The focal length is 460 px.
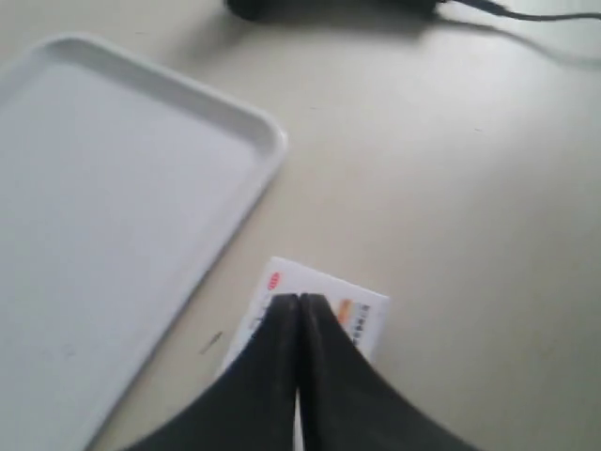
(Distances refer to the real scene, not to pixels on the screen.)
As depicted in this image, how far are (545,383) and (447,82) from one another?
19.4 cm

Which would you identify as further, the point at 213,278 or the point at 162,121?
the point at 162,121

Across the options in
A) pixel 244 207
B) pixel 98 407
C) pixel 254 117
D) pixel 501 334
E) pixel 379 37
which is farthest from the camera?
pixel 379 37

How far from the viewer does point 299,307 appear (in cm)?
10.6

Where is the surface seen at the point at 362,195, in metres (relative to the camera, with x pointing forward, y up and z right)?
(0.268, 0.005, 0.037)

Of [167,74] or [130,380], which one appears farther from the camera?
[167,74]

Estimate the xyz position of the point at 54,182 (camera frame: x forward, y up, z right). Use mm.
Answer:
(266, 13, -139)

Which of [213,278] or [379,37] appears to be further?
[379,37]

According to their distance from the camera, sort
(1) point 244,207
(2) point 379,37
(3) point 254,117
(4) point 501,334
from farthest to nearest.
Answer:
1. (2) point 379,37
2. (3) point 254,117
3. (1) point 244,207
4. (4) point 501,334

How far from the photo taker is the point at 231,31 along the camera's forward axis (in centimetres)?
33.7

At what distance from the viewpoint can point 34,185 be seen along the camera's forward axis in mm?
265

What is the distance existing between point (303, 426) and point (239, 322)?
12.8 centimetres

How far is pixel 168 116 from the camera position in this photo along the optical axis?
29.4cm

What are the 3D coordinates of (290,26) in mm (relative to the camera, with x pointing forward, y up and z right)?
(341, 131, -6)

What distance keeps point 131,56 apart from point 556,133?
11.12 inches

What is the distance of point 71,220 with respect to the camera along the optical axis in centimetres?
25.4

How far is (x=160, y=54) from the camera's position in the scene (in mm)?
325

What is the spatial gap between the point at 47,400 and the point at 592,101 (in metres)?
0.359

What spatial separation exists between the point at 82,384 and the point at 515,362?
202 mm

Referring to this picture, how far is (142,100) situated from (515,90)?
24.7 centimetres

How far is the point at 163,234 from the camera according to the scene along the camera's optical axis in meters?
0.251

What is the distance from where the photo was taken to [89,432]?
20.0cm

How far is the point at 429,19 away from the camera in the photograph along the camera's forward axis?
1.142ft
